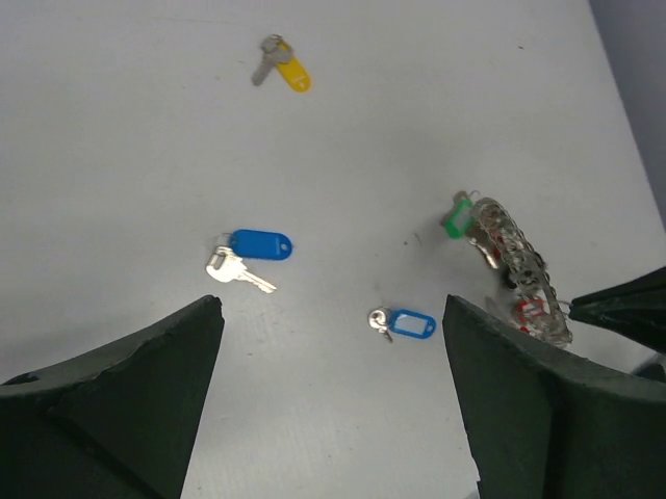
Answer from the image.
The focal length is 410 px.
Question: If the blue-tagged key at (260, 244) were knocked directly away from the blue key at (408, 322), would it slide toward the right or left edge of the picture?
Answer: left

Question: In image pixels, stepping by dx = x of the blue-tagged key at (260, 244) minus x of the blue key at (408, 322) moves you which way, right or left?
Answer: left

